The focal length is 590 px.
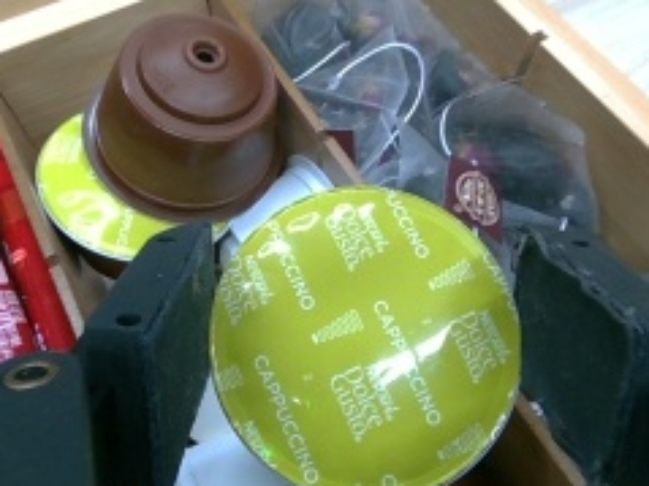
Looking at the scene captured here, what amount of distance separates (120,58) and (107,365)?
0.288 feet

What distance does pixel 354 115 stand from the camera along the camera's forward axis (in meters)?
0.164

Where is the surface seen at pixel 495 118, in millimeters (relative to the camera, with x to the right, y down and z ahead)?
(47, -34, 162)

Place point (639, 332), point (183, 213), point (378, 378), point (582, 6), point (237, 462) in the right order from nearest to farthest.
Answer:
point (639, 332) < point (378, 378) < point (237, 462) < point (183, 213) < point (582, 6)

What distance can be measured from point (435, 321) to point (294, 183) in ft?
0.254

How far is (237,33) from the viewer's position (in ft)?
0.472

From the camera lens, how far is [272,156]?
16.0 cm

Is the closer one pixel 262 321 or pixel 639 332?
pixel 639 332

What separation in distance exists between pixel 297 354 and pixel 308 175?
7.7cm

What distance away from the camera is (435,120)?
170 mm

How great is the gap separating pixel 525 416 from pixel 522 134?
0.270ft

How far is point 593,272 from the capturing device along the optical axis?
0.277 feet

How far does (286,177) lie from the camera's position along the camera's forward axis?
163 millimetres

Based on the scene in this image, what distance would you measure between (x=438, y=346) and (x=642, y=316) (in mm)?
30

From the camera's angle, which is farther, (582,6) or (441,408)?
(582,6)

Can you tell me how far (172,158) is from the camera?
0.138 meters

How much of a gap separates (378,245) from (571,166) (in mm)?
84

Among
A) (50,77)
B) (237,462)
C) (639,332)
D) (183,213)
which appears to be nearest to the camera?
(639,332)

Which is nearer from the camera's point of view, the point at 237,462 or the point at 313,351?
the point at 313,351

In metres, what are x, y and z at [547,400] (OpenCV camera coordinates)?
(0.034, 0.024, 0.091)

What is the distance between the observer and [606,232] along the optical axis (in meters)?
0.167

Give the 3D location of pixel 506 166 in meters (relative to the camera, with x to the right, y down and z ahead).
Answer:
(0.050, -0.021, 0.162)

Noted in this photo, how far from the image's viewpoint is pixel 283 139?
0.166 m
